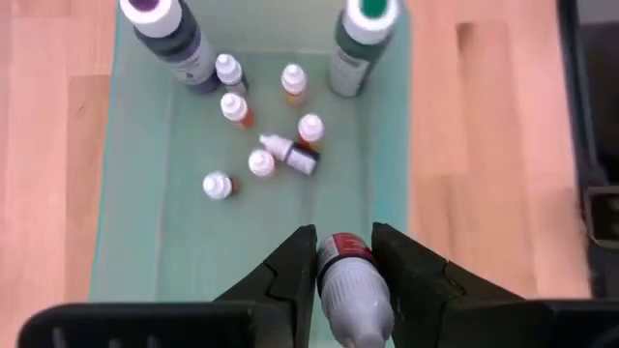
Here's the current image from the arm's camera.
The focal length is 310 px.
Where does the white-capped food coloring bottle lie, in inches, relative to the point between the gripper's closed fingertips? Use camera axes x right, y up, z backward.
[0.0, -0.3, 1.1]
